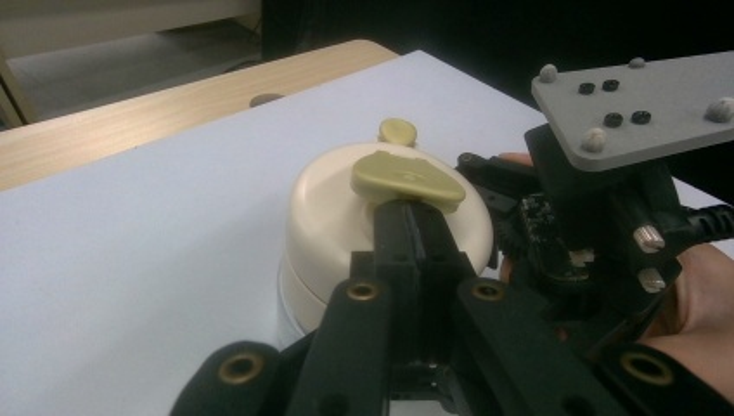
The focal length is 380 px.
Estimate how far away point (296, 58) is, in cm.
50.6
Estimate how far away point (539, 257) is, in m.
0.134
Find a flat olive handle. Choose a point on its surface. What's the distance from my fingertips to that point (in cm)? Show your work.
Where the fingertips would meet: pixel (399, 233), depth ≈ 11.4 cm
Flat olive handle: pixel (407, 174), depth ≈ 10.7 cm
Forward = object depth − fingertip depth = 10.7 − 11.4 = -0.7 cm
Right of the fingertips ≈ 0.2 cm
Down from the fingertips ≈ -1.7 cm
Straight-line distance = √(forward² + right² + down²) = √((-0.7)² + 0.2² + (-1.7)²) = 1.8 cm
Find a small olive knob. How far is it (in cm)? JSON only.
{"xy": [399, 130], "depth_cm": 18.1}
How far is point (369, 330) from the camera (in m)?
0.061
